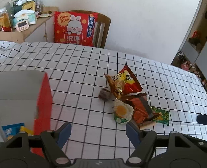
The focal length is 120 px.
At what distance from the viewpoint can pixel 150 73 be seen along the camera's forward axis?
16.80 inches

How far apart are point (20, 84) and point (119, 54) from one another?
369 mm

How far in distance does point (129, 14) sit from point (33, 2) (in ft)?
2.236

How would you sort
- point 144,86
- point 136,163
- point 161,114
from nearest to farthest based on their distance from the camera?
point 136,163, point 161,114, point 144,86

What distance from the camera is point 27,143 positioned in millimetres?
66

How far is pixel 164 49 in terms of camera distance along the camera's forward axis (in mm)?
988

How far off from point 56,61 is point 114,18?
0.661m

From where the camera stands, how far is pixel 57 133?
91 millimetres

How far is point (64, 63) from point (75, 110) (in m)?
0.184

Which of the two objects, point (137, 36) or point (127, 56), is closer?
point (127, 56)

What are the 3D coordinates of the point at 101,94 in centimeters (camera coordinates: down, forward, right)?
(2.5, 30.1, -0.5)

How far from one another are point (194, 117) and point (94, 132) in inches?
13.08

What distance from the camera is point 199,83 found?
0.478 meters

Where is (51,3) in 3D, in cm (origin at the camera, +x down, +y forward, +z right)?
(-62.4, 73.2, -37.7)

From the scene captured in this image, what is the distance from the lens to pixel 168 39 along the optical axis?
2.996 ft

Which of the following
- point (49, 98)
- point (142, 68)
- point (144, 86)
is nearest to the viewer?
point (49, 98)

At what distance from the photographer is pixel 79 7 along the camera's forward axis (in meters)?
0.776

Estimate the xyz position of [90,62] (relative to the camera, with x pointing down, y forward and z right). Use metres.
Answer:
(-0.073, 0.413, -0.043)

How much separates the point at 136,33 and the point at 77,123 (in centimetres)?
88.2

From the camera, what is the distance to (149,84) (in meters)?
0.385

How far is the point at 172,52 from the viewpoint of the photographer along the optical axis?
0.998m

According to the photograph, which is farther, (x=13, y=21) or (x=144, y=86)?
(x=13, y=21)
